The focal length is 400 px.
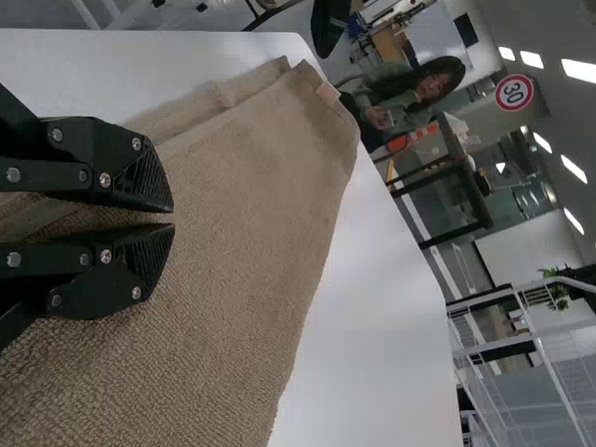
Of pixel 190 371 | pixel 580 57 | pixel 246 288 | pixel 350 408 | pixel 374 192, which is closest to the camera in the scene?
pixel 190 371

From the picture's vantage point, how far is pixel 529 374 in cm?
227.2

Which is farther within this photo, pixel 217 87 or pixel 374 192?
pixel 374 192

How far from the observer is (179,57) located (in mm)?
318

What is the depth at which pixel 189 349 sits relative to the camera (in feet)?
0.679

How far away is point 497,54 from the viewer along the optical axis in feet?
16.741

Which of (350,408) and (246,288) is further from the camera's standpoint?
(350,408)

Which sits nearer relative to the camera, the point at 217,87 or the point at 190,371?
the point at 190,371

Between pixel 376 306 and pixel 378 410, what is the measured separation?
0.422ft

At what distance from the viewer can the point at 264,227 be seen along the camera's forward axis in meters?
0.304

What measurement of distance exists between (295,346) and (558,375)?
2.590 metres

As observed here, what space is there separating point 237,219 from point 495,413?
6.387ft

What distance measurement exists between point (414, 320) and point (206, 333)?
420 mm

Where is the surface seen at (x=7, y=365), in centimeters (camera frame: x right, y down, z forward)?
(-10.4, 5.1, 14.3)

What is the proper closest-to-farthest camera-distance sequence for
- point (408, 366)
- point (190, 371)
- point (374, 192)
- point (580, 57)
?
point (190, 371)
point (408, 366)
point (374, 192)
point (580, 57)

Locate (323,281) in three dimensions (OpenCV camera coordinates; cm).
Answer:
(2.5, 5.6, 37.7)

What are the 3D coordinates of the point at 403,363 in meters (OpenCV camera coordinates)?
(0.125, 0.166, 0.465)

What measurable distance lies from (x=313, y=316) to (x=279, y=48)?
15.30 inches

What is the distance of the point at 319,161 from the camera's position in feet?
1.490

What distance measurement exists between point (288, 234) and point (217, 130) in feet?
0.332

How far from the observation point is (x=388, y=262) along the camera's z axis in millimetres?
575

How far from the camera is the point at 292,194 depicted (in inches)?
14.27

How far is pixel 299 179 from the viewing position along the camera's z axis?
0.387 metres
